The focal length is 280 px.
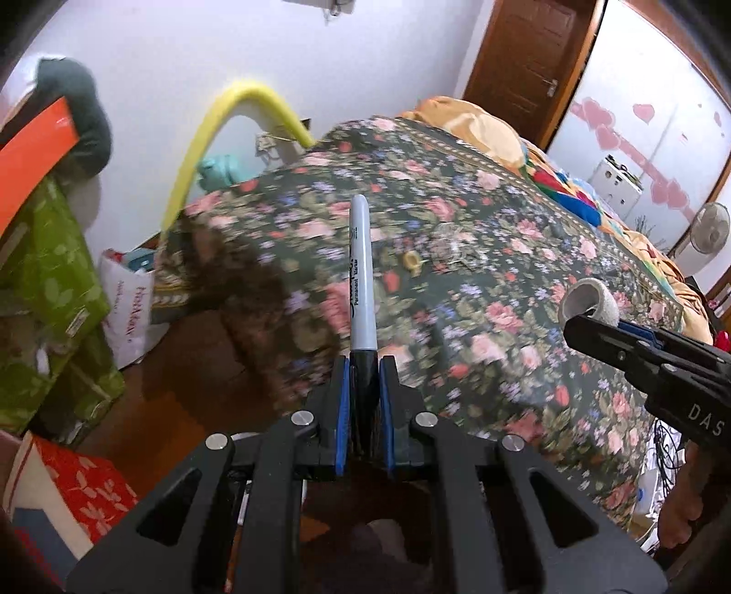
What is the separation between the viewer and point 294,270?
288 mm

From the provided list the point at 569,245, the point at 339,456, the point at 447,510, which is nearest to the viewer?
the point at 447,510

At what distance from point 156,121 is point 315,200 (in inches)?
28.26

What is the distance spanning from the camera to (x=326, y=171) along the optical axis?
422 mm

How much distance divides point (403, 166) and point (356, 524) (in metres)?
0.825

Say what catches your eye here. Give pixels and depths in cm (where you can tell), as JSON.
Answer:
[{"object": "tangled earphones", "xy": [450, 249], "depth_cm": 41.1}, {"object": "floral bedspread", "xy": [503, 292], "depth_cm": 37.6}, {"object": "small yellow ring", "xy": [411, 260]}, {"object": "marker", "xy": [361, 274], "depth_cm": 13.2}]

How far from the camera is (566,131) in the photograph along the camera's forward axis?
4.620ft

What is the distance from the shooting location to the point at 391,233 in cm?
35.4

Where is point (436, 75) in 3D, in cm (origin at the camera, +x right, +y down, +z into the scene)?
(57.8, -180.5, 173.4)

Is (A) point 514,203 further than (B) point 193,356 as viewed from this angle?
No

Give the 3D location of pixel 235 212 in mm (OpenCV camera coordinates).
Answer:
(-180, -113, 345)

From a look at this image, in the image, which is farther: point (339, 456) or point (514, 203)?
point (514, 203)

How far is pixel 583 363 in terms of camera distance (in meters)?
0.320

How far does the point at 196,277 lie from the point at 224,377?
39.5 centimetres

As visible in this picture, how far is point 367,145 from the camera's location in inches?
20.69

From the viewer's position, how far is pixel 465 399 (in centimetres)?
29.2

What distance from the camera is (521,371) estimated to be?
0.968ft

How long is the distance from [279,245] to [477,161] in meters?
0.503
